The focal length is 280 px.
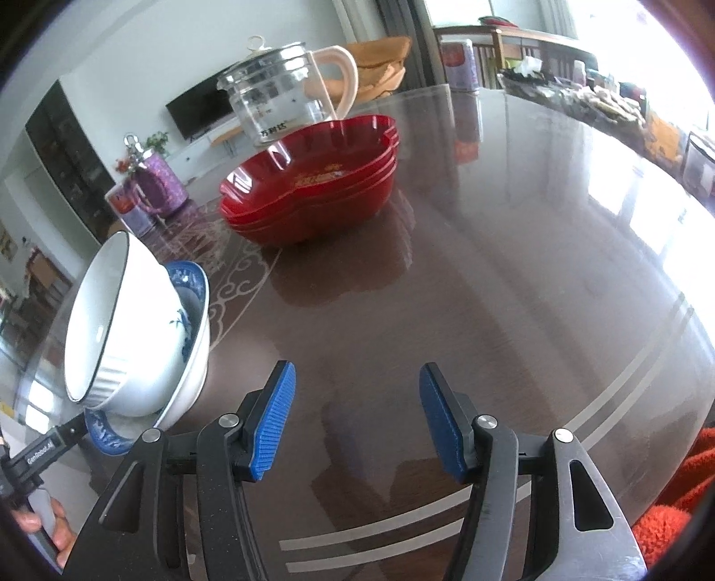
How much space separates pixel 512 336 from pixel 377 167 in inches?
5.36

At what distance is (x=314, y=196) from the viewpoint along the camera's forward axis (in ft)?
0.57

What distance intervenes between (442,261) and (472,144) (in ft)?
0.65

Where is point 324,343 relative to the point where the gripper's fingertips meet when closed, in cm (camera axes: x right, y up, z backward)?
(-1.8, 0.8, -3.2)

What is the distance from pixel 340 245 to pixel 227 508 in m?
0.19

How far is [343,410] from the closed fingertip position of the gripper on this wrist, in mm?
23

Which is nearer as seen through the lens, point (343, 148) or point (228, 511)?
point (228, 511)

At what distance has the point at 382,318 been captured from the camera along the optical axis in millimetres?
160

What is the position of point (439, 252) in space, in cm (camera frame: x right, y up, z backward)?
(5.8, 2.9, -17.9)

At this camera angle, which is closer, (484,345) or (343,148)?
(484,345)

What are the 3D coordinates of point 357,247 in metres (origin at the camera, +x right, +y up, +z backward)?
(0.003, 0.036, -0.204)

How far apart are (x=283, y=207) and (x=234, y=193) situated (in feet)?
0.34

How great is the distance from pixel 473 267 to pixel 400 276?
4.8cm

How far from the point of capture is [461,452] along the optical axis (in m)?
0.07

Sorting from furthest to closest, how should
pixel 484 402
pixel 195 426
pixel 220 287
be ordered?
pixel 220 287 > pixel 195 426 > pixel 484 402

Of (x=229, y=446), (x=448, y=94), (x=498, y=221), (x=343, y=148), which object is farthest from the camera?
(x=448, y=94)

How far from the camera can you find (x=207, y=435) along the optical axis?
2.67 inches

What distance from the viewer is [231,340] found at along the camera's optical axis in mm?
184

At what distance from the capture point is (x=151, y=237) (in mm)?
395

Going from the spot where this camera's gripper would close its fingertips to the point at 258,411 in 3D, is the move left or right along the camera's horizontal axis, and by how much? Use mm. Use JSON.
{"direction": "left", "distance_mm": 33}

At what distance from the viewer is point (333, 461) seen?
11.7 cm

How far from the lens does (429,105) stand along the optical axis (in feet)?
1.31

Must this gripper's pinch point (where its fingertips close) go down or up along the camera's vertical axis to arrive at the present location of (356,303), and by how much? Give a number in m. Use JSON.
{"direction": "up", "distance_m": 0.032}

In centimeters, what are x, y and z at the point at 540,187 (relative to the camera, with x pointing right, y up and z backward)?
(16.8, 9.8, -19.2)

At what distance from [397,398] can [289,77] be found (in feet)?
1.42

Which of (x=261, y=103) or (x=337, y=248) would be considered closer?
(x=337, y=248)

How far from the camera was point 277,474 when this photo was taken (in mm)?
117
